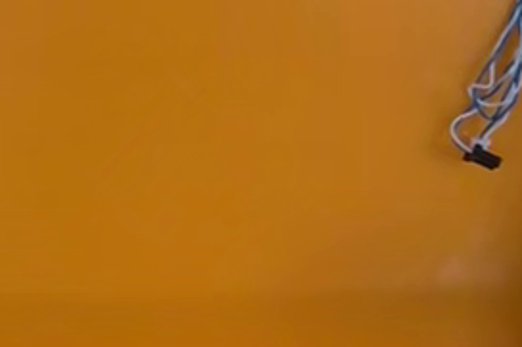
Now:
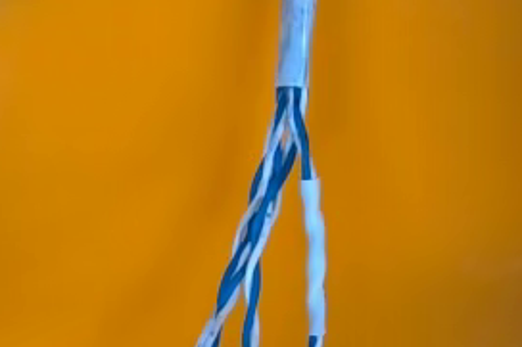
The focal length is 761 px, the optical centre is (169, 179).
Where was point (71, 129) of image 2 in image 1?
out of view
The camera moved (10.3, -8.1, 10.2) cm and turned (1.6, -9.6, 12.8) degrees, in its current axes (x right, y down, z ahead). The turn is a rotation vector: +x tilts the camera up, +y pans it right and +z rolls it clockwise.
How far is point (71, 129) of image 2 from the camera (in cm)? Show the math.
Match in image 1: out of view, so can't triangulate
Depth ~ 12.6 cm
